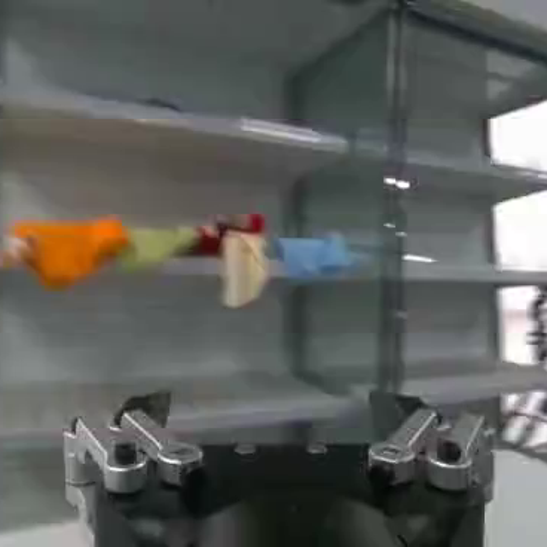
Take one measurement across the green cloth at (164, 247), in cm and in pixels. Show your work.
Actual size ≈ 13.3 cm
Edges: (126, 249), (189, 247)
Size in pixels = √((189 - 126)² + (249 - 247)²) = 63 px
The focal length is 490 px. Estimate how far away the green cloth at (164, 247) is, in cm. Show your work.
Depth = focal length · actual size / size in pixels = 490 · 13.3 / 63 = 103.4 cm
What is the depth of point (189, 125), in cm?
112.3
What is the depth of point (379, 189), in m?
1.23
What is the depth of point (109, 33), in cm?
139.6
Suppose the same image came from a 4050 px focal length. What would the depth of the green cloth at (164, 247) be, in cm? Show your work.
Depth = focal length · actual size / size in pixels = 4050 · 13.3 / 63 = 855.0 cm
